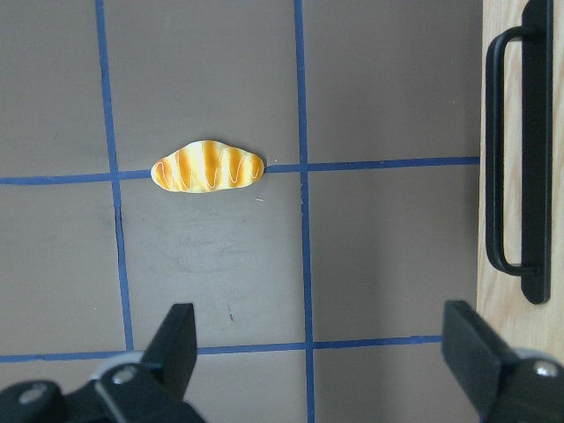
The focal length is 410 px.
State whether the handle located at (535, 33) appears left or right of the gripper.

Right, as far as I can tell.

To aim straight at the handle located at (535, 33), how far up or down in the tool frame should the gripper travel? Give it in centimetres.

Move 13.3cm up.

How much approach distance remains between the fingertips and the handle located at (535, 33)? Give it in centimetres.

Roughly 16.3cm.

